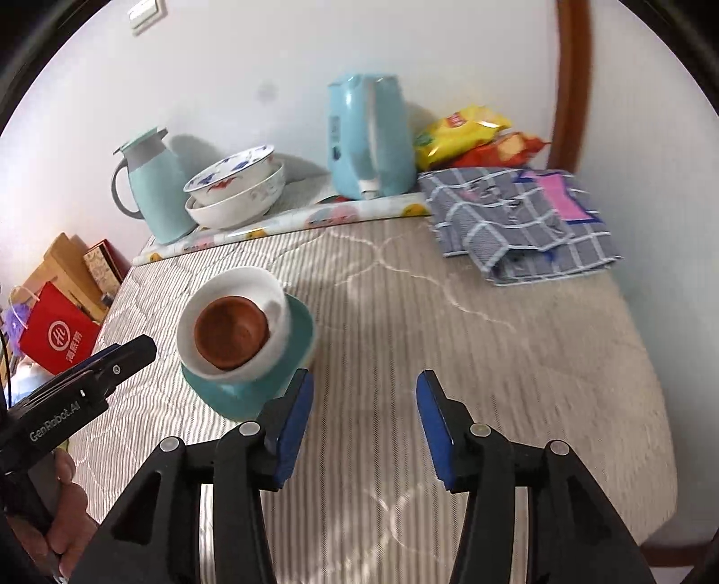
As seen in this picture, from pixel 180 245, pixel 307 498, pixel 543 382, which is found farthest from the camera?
pixel 180 245

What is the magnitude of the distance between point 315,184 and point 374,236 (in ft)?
0.712

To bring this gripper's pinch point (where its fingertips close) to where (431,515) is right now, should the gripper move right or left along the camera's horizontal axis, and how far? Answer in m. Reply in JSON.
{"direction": "right", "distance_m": 0.054}

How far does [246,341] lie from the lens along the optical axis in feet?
0.801

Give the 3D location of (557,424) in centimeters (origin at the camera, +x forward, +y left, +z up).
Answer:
(20.2, -18.5, -11.4)

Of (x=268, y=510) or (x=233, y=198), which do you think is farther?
(x=233, y=198)

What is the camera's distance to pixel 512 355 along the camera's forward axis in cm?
25.4

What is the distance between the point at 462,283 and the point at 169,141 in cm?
64.8

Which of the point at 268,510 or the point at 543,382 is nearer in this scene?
the point at 268,510

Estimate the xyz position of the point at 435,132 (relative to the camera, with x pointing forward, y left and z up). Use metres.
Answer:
(0.405, -0.123, 0.303)

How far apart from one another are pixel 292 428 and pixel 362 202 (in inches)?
14.21

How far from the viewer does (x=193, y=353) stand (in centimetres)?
22.4

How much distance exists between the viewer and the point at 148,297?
0.390 m

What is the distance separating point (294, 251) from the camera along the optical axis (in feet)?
1.275

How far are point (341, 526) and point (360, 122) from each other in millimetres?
423

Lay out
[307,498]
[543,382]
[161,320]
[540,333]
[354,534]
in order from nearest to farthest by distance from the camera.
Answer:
[354,534] → [307,498] → [543,382] → [540,333] → [161,320]

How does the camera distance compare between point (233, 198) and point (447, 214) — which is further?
point (233, 198)

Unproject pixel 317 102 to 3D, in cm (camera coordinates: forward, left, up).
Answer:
(41.4, 9.0, 38.3)

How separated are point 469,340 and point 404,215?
0.213 metres

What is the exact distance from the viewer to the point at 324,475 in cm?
21.0

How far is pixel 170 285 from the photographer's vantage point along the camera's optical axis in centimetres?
39.6

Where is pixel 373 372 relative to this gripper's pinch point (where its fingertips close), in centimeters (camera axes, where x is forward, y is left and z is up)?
(13.7, -0.7, -2.9)

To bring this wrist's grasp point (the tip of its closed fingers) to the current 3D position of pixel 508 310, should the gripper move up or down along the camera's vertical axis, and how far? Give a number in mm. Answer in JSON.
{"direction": "up", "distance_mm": 31}

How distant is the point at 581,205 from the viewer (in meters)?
0.303

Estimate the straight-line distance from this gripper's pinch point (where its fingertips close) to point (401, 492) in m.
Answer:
0.141

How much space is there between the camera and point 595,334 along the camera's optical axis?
0.807 ft

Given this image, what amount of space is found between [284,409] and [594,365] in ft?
1.038
